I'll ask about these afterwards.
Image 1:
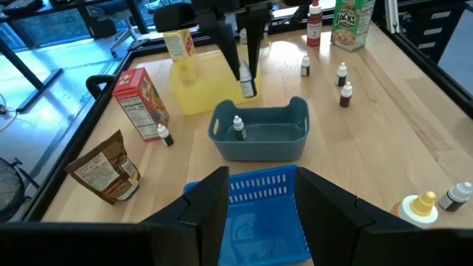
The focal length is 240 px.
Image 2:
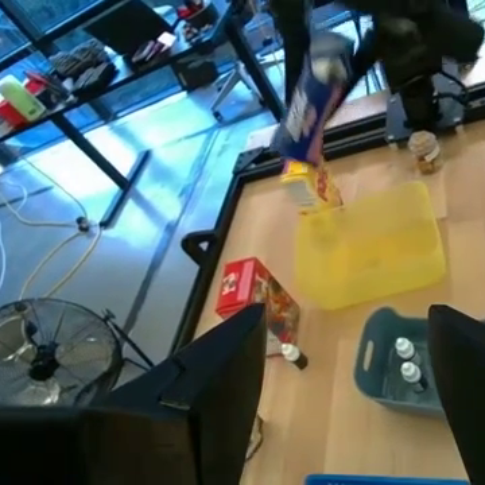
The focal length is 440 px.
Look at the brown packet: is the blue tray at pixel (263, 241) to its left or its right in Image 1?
right
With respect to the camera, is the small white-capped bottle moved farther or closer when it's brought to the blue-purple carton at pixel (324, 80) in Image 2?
closer
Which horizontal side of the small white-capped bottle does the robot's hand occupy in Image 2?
left
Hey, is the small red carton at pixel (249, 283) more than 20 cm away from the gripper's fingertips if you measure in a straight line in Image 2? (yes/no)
yes
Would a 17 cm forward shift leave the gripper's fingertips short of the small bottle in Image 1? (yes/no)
yes
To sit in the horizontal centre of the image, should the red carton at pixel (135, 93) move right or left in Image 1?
right
